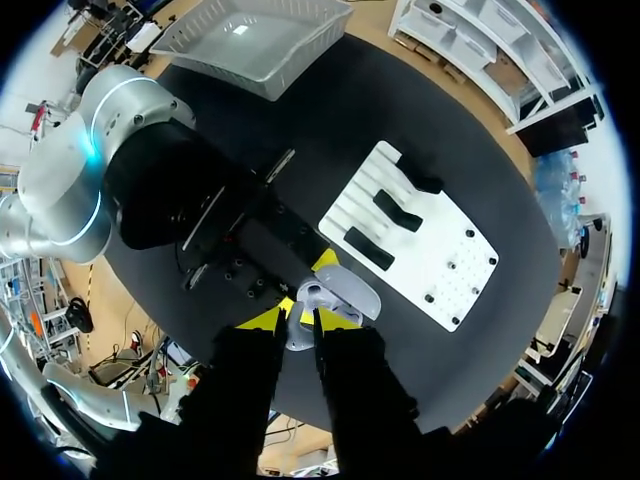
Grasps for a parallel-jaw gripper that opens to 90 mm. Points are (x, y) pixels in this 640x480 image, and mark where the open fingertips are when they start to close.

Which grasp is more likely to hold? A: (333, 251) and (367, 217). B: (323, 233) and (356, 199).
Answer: A

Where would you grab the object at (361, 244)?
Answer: [[355, 259], [374, 233]]

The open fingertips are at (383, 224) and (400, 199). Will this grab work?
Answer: Yes

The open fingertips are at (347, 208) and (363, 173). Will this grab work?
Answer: No

